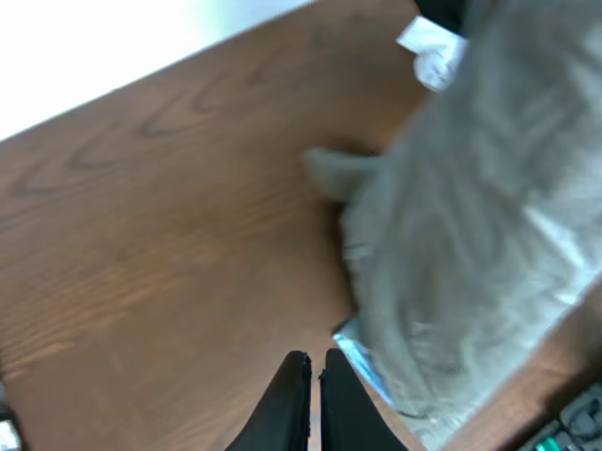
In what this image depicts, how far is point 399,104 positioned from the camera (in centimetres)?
66.0

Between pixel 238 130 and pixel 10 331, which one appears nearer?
pixel 10 331

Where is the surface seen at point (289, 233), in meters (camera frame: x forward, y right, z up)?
(0.573, -0.016, -0.011)

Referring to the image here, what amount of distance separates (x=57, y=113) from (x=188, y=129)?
21.6cm

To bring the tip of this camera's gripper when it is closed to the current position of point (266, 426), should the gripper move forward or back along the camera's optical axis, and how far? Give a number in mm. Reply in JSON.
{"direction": "back", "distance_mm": 34}

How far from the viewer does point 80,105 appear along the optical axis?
66.1 centimetres

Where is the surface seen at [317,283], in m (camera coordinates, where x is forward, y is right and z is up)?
(0.546, 0.023, -0.078)

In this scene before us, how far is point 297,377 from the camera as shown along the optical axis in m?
0.08

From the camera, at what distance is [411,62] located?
0.70 metres

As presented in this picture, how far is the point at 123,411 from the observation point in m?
0.48

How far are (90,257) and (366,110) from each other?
46.6cm

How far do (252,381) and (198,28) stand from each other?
0.56 m

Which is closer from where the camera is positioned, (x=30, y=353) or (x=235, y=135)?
(x=30, y=353)

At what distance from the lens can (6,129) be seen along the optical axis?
0.63m

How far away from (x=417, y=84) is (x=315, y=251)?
34.2 centimetres

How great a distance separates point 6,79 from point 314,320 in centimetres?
53.9

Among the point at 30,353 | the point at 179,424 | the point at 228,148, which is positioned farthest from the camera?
the point at 228,148

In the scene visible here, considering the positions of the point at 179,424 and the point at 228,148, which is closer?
the point at 179,424

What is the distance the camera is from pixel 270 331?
52.2 cm

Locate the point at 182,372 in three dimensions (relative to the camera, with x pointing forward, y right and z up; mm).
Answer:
(502, -146, -182)

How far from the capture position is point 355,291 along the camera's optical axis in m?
0.54

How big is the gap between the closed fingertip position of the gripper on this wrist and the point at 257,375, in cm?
43.6

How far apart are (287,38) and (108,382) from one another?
606 millimetres

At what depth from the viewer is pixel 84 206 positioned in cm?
59.1

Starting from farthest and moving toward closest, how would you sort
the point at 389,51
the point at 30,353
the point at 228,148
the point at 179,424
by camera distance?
the point at 389,51
the point at 228,148
the point at 30,353
the point at 179,424

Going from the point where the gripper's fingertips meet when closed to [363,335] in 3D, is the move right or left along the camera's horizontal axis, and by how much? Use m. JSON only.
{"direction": "right", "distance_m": 0.075}

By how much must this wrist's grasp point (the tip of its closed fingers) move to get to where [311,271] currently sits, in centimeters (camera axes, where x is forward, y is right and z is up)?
(45.7, 1.4, -2.8)
